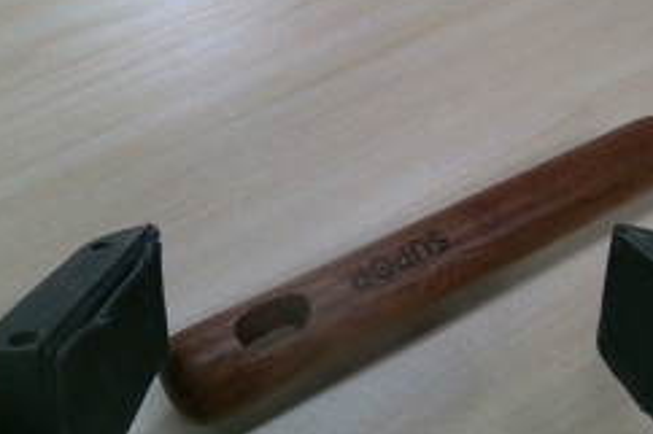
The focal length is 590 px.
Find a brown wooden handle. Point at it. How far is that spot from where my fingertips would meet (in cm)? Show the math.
Where the fingertips would meet: pixel (379, 254), depth ~ 11.2 cm
Brown wooden handle: pixel (241, 354), depth ~ 10.8 cm
Ahead = object depth - fingertip depth = 10.8 - 11.2 = -0.4 cm
Right of the fingertips ~ -2.6 cm
Down from the fingertips ~ 1.8 cm
Distance = sqrt(ahead**2 + right**2 + down**2) = sqrt((-0.4)**2 + (-2.6)**2 + 1.8**2) = 3.2 cm
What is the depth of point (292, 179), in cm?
14.5
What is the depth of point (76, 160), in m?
0.144
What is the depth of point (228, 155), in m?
0.148
